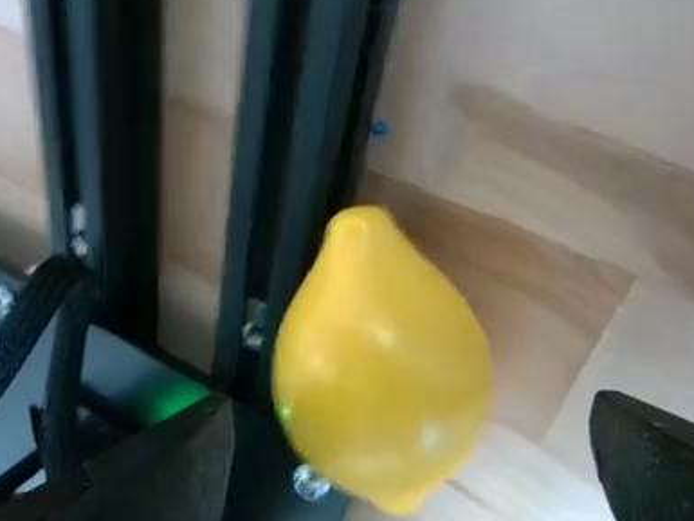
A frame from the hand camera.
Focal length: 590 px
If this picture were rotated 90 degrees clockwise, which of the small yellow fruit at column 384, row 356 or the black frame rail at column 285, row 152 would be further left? The small yellow fruit.
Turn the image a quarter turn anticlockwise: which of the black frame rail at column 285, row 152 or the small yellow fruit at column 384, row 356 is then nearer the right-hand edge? The small yellow fruit.
